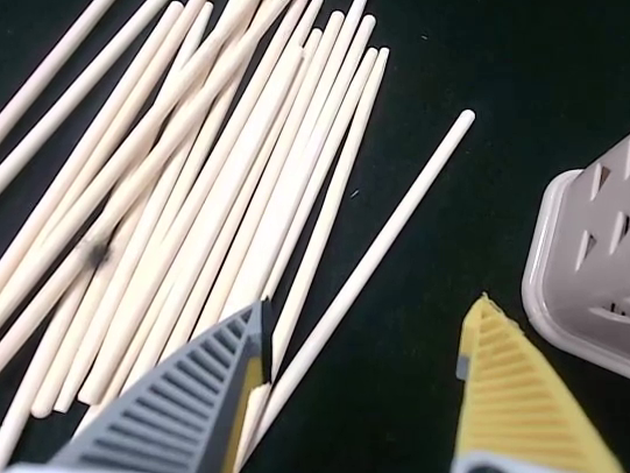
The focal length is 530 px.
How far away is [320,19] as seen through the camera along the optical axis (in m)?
0.22

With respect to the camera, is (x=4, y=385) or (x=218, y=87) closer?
(x=4, y=385)

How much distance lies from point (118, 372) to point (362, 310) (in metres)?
0.08

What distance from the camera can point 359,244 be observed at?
18.8 centimetres

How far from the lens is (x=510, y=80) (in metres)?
0.22

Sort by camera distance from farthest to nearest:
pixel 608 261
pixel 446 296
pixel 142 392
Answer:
pixel 446 296, pixel 608 261, pixel 142 392

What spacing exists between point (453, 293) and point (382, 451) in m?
0.06

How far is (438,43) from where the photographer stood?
0.22m

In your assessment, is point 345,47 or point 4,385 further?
point 345,47

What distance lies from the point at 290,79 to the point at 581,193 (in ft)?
0.36

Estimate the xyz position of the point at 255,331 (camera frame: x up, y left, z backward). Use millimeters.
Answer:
(-20, 13, -113)

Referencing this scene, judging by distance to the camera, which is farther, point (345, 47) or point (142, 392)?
point (345, 47)

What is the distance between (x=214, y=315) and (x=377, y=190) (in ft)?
0.24

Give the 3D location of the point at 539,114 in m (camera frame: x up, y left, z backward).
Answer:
(0.049, -0.091, -0.217)

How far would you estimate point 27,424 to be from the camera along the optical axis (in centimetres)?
15.6

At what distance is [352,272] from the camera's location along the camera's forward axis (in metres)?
0.18

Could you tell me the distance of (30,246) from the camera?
0.17 meters

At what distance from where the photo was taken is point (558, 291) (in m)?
0.17

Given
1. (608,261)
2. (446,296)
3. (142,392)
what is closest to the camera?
(142,392)

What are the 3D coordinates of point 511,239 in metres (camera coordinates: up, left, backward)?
(-0.001, -0.072, -0.198)

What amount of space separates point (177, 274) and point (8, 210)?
0.200ft

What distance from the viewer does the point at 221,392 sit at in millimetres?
95

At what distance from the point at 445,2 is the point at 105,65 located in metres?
0.14
